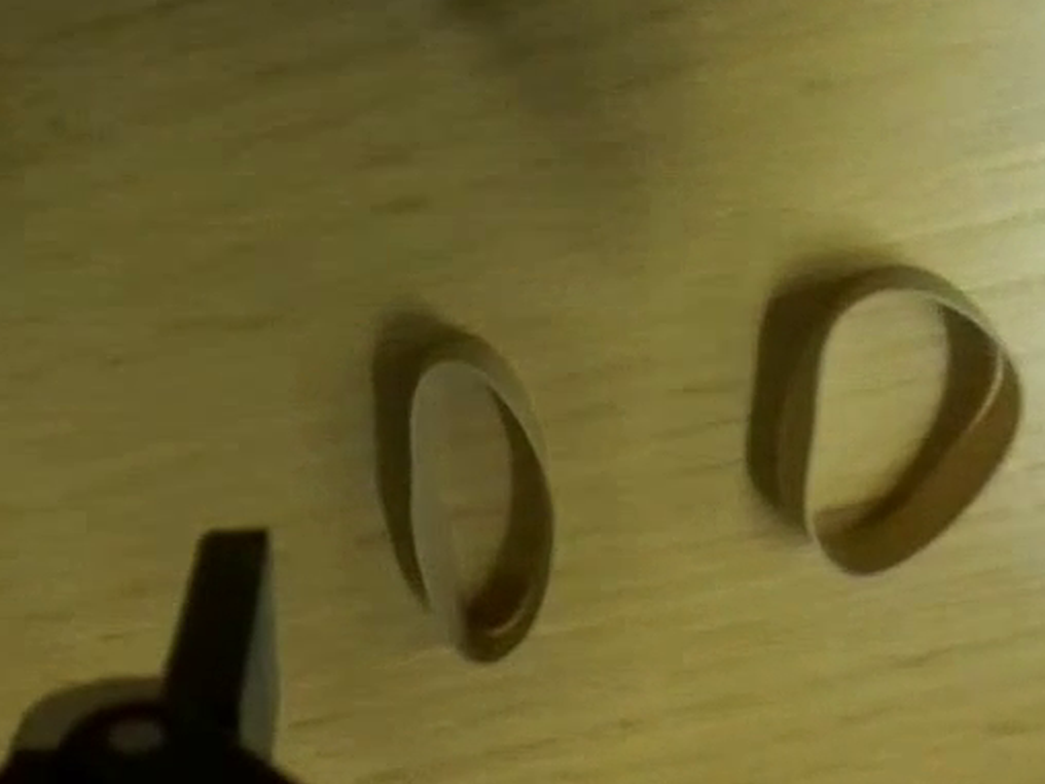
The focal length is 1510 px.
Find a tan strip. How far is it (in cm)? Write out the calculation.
Location: (873, 531)
Opposite edges: (772, 501), (973, 306)
Apparent size = √((973 − 772)² + (501 − 306)²) = 280 px
True size ≈ 4.5 cm
Depth = focal length × true size / apparent size = 1510 × 4.5 / 280 = 24.3 cm
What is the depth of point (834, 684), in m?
0.265
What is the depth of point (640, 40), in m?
0.232
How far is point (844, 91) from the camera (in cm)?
23.2
